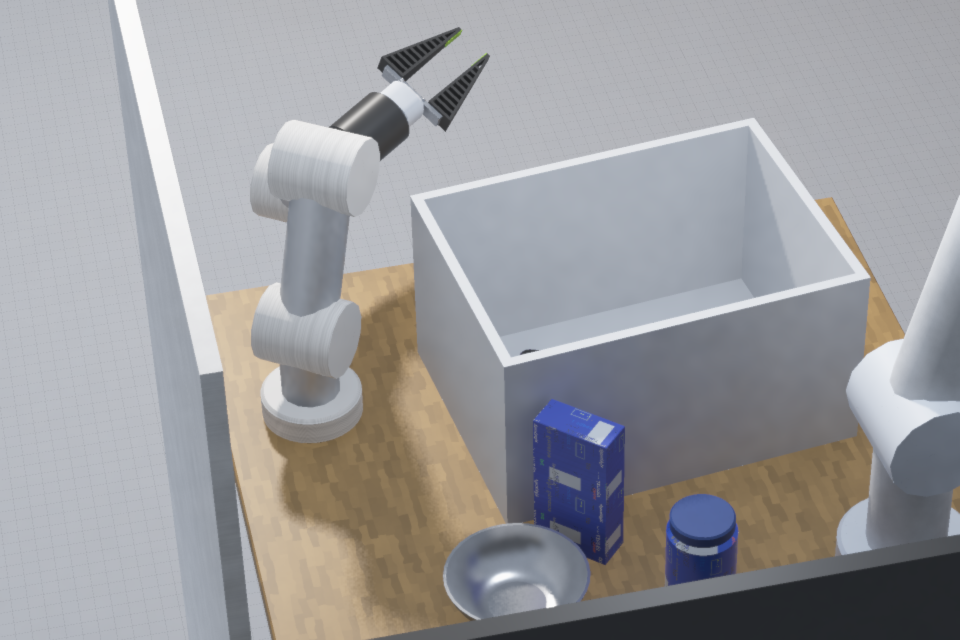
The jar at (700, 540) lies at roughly 2.76 m from the camera.
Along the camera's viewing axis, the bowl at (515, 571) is 2.89 m out.
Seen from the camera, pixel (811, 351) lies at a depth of 2.94 m.
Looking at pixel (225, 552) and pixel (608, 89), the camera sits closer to pixel (225, 552).
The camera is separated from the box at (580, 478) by 2.84 m.
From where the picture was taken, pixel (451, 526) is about 2.95 m away.
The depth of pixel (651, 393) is 2.90 m.
